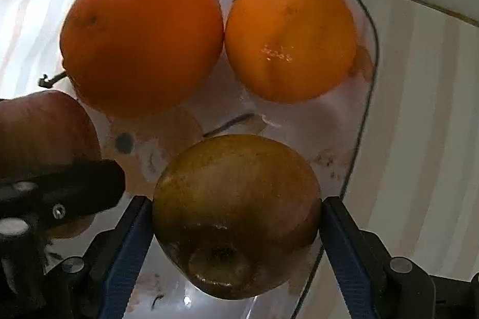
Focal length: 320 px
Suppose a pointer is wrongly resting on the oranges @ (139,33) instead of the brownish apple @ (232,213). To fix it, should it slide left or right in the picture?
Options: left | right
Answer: right
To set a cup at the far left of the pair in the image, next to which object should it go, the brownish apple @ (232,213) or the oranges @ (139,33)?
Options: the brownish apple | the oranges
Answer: the oranges
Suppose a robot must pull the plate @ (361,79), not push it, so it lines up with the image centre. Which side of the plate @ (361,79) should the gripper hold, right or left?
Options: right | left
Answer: left
